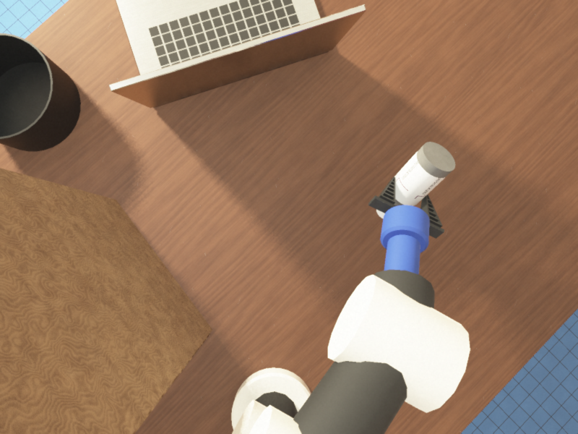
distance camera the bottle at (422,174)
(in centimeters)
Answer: 56.6
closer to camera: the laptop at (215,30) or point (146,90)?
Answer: point (146,90)
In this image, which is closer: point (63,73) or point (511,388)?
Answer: point (63,73)
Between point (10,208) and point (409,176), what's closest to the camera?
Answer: point (10,208)
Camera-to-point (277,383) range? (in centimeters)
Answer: 66.6
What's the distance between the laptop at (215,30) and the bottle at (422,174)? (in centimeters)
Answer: 45.5
